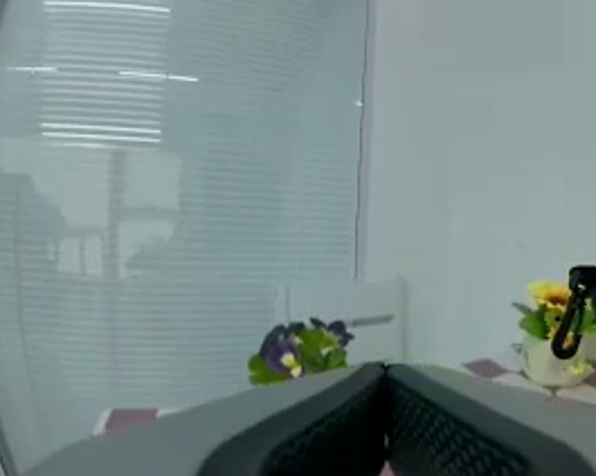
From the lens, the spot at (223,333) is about 35.0 inches away.
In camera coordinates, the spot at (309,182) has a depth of 35.5 inches.
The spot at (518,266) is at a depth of 25.8 inches.
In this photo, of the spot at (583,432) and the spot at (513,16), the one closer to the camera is the spot at (583,432).
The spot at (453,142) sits 34.2 inches from the camera.
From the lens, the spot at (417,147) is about 36.7 inches away.
